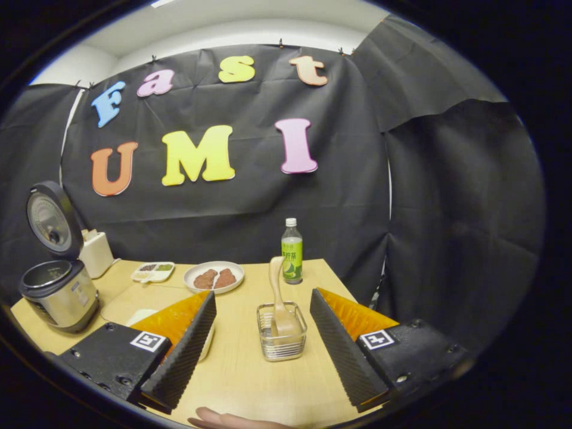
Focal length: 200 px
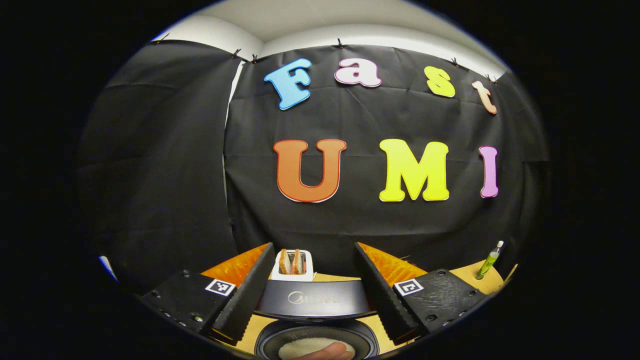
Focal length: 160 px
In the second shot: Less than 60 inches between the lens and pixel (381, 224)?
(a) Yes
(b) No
a
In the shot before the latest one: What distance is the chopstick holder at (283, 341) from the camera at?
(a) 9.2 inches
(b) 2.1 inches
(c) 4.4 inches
a
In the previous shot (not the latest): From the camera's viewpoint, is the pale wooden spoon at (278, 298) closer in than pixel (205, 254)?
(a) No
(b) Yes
b
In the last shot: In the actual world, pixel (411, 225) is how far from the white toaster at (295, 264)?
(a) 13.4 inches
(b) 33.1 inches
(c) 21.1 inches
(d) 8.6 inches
c
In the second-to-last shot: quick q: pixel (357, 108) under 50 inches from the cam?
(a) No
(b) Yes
b
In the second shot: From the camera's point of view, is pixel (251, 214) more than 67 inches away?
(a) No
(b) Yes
a
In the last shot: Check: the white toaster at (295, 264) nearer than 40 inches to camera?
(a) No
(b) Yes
b
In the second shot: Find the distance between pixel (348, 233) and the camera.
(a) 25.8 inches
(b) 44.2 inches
a
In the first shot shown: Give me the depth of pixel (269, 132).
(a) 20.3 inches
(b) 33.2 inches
b
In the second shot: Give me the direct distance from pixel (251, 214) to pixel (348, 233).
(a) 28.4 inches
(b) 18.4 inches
b
